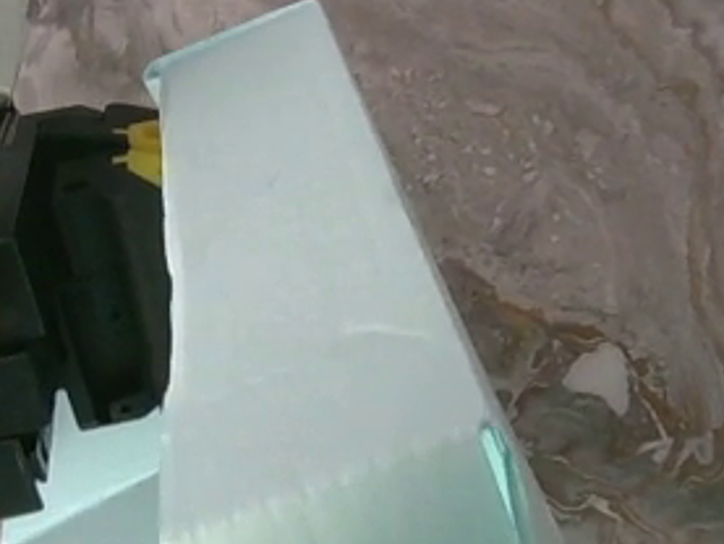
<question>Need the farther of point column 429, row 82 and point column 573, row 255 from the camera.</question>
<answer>Point column 429, row 82</answer>
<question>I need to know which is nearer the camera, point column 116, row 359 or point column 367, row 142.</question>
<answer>Point column 367, row 142</answer>
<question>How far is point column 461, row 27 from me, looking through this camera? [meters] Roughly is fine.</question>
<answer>0.37 metres</answer>
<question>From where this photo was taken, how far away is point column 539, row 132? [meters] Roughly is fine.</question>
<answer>0.33 metres</answer>
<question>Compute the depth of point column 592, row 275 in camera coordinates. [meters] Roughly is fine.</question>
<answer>0.31 metres</answer>
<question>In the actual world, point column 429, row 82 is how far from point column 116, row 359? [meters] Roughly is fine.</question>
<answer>0.17 metres</answer>
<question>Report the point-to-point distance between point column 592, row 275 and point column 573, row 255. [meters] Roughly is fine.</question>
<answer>0.01 metres</answer>
